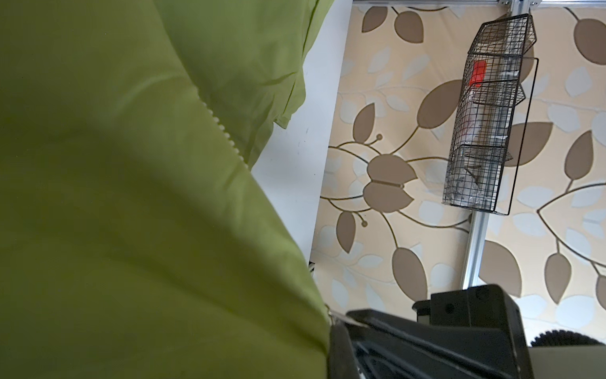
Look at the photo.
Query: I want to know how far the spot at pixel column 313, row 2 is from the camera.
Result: 12.3 inches
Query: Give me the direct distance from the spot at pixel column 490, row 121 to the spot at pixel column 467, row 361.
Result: 25.9 inches
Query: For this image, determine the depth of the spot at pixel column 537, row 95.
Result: 23.5 inches
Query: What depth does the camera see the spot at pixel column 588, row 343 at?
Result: 4.5 inches
